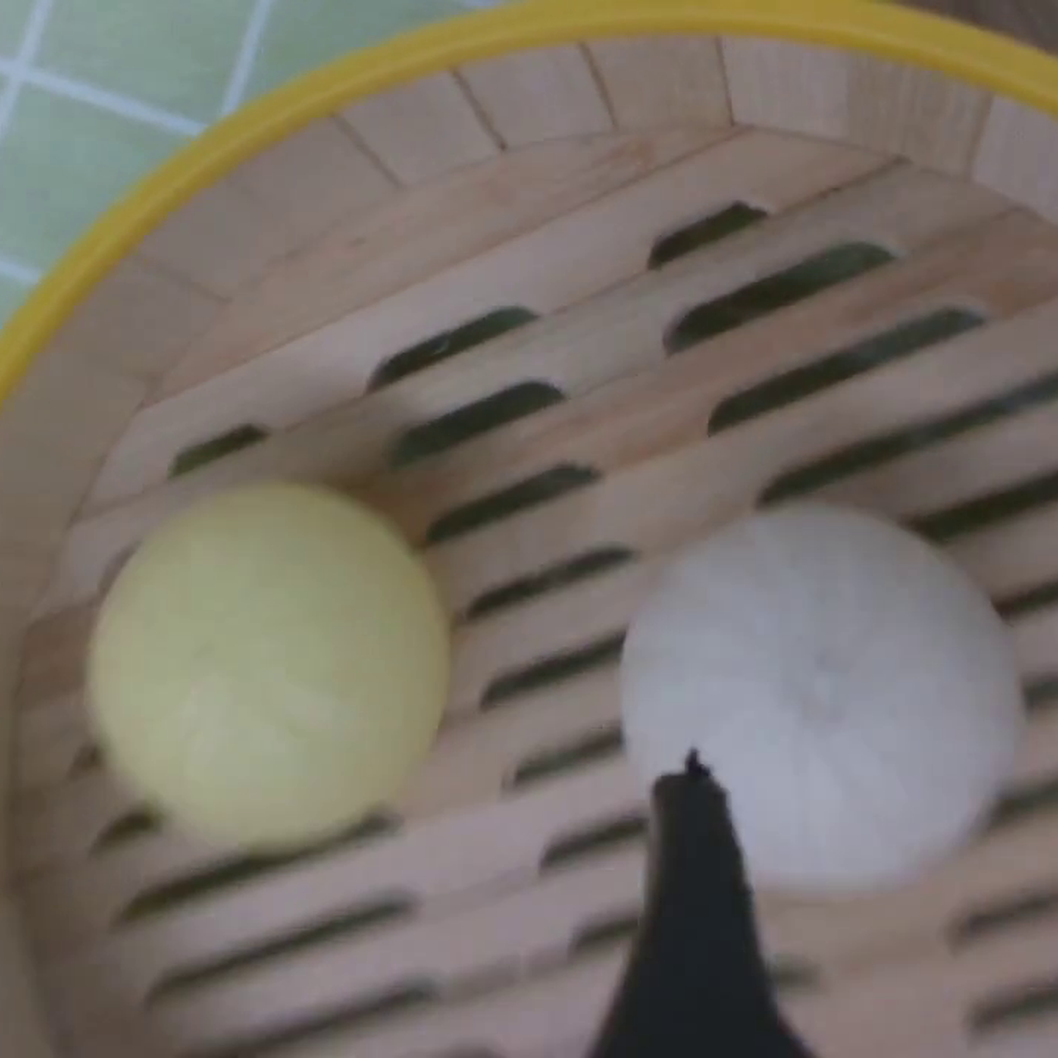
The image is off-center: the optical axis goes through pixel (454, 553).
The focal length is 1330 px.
How many inches is the yellow bun from the camera along each axis? The axes are x right, y up, z backward; give signed x, y, z.
Answer: -1.0, -0.5, -7.2
